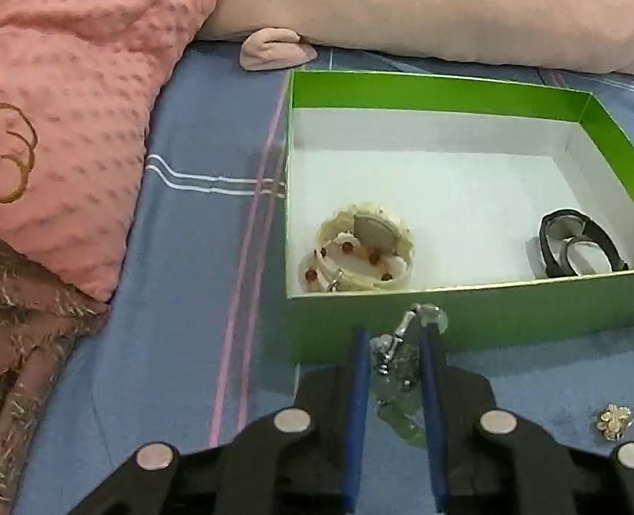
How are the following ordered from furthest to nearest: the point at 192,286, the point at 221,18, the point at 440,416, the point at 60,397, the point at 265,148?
1. the point at 221,18
2. the point at 265,148
3. the point at 192,286
4. the point at 60,397
5. the point at 440,416

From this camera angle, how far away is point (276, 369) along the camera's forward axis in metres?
0.256

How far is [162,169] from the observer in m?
0.350

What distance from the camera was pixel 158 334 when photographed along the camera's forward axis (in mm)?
268

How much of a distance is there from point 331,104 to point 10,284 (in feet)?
0.897

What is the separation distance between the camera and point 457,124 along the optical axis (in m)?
0.361

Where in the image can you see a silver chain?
(403, 350)

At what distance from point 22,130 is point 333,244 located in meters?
0.219

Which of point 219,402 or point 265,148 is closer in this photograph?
point 219,402

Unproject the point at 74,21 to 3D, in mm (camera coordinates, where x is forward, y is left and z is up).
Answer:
(300, 214, 188)

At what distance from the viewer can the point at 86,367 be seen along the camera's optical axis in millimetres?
249

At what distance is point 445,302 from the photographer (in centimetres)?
21.2

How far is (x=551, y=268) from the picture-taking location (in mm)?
287

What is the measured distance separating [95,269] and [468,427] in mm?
253

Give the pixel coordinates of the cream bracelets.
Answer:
[363, 249]

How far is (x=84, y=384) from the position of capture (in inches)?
9.54

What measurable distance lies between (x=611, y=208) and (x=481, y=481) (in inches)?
13.91

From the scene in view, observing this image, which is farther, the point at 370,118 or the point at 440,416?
the point at 370,118

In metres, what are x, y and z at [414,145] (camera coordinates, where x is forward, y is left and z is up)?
(0.377, -0.084, 0.098)

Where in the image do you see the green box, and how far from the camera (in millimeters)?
(493, 316), 229 millimeters
